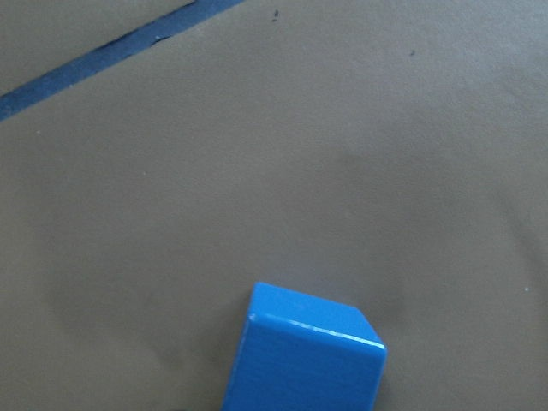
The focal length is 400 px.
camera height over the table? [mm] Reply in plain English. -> It's 183 millimetres up.
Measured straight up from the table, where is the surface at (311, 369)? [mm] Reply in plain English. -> It's 50 millimetres up.
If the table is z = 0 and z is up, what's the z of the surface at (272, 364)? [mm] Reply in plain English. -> Its height is 50 millimetres.
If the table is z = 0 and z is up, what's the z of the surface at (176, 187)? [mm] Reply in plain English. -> It's 0 millimetres up.
